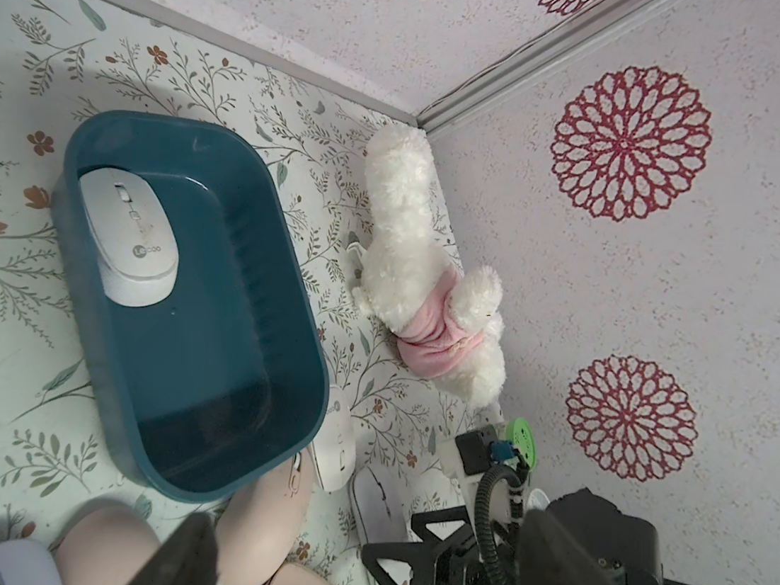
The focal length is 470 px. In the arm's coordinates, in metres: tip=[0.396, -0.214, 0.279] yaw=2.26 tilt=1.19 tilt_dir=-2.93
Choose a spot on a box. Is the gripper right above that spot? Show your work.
Box: at (287, 358)
Going straight down, the gripper lands at: (0, 541)
Gap right in the picture ≈ 0.158 m
Gap up in the picture ≈ 0.125 m
Picture right, in the arm's axes = (cos(yaw), sin(yaw)) = (cos(2.26), sin(2.26)) = (-0.636, 0.772)
Picture up, in the arm's axes = (-sin(yaw), cos(yaw)) = (-0.772, -0.636)
Move = gap right × picture right + gap up × picture up = 0.158 × (-0.636, 0.772) + 0.125 × (-0.772, -0.636) = (-0.197, 0.042) m
New position = tip + move = (0.396, -0.214) + (-0.197, 0.042) = (0.199, -0.172) m
Length of the move = √((-0.197)² + 0.042²) = 0.201 m
Lined up (within 0.02 m)? 0.201 ≥ 0.02, so no
